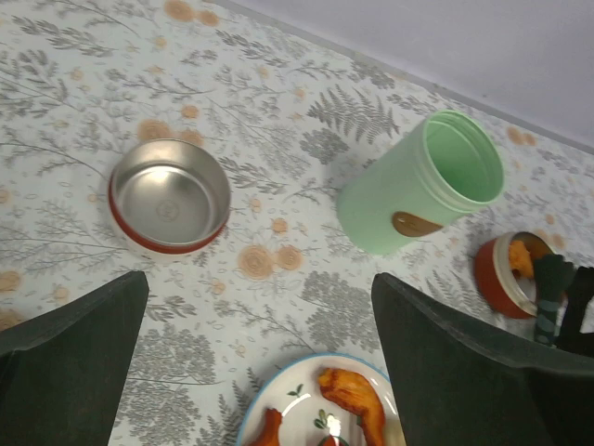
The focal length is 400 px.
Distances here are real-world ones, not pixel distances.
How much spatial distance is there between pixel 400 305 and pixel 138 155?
32.9 centimetres

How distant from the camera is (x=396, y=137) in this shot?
0.611 m

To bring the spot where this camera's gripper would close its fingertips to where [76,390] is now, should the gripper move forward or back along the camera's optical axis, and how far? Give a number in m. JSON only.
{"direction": "back", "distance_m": 0.059}

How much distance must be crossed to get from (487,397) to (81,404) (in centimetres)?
9.0

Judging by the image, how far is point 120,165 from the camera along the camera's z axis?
357mm

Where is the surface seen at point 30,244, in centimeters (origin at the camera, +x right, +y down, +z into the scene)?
(-24.1, 2.0, 34.0)

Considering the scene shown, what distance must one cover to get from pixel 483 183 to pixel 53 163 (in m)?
0.437

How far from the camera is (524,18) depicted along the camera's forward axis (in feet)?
1.998

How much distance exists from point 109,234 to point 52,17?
0.897ft

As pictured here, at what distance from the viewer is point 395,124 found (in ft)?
2.035

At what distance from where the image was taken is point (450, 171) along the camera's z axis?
46.5 centimetres

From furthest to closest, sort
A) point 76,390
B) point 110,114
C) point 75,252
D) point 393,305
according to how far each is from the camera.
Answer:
1. point 110,114
2. point 75,252
3. point 393,305
4. point 76,390

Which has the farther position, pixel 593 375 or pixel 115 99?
pixel 115 99

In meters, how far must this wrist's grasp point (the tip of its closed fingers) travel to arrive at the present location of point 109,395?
0.063

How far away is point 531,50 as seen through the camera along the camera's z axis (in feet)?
2.170

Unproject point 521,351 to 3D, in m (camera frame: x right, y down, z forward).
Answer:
(0.042, 0.024, 0.078)

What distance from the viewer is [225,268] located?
16.29 inches

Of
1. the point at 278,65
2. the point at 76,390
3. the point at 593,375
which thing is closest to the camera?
the point at 593,375

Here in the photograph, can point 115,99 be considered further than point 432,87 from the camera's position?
No

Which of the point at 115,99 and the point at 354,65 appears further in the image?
the point at 354,65

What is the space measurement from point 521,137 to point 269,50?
49.5 cm

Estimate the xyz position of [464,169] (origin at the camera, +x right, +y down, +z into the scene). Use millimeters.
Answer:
(183, -59, 454)

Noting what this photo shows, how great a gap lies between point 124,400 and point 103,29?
1.360 ft

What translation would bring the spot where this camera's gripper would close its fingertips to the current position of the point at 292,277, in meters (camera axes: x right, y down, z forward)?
(0.009, 0.040, 0.297)

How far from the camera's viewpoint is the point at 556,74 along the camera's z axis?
2.315 ft

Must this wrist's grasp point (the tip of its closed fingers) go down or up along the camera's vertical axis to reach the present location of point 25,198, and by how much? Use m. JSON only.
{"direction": "up", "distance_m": 0.044}

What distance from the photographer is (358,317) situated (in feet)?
1.520
